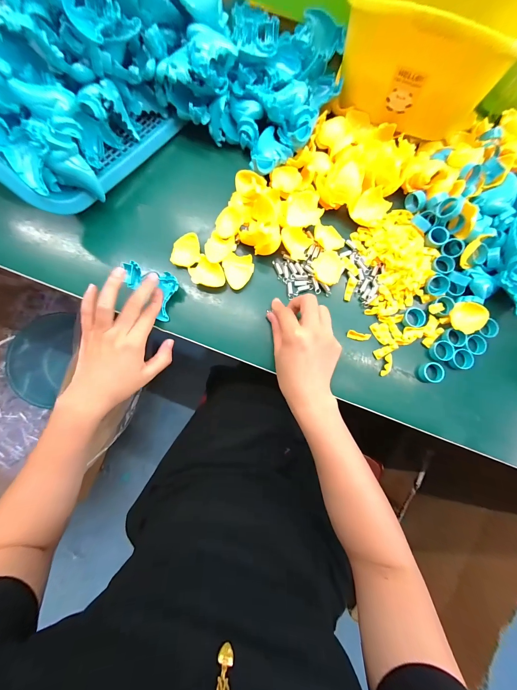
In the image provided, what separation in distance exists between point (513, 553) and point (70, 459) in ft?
2.799

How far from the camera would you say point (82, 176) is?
0.305 m

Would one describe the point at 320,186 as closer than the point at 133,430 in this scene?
Yes

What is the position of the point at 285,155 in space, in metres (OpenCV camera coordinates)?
(0.035, -0.250, 0.333)

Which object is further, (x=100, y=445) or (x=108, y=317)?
(x=100, y=445)

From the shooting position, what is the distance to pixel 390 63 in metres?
0.299

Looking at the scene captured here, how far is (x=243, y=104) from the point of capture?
0.342 m

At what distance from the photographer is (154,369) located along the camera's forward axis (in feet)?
1.007

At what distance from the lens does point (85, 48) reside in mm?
278

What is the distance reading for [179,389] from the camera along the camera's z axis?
1.059 metres

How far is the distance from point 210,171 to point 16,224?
2.064 ft

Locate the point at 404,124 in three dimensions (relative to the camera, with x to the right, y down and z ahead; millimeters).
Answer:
(200, -301, 345)

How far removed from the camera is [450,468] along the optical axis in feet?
2.357

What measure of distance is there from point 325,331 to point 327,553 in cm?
34.1

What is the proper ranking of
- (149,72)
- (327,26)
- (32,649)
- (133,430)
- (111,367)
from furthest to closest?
(133,430), (327,26), (149,72), (111,367), (32,649)

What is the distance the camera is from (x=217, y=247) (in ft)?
1.083

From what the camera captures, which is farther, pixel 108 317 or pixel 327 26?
pixel 327 26

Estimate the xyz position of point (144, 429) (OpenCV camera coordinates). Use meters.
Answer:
(-0.458, 0.340, 1.012)

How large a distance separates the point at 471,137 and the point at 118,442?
48.36 inches

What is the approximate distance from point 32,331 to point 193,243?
2.899ft

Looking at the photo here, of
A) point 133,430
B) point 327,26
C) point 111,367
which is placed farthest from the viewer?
point 133,430

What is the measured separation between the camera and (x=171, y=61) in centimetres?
30.0

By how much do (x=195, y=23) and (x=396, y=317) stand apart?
0.433 meters
